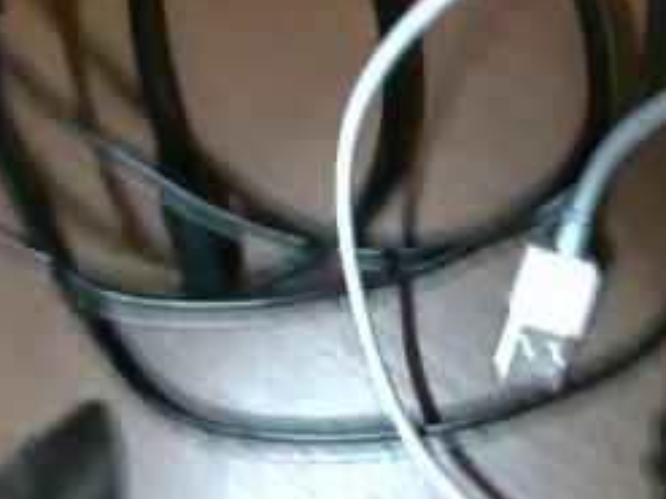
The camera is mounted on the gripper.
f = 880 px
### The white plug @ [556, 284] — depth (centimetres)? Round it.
approx. 17 centimetres

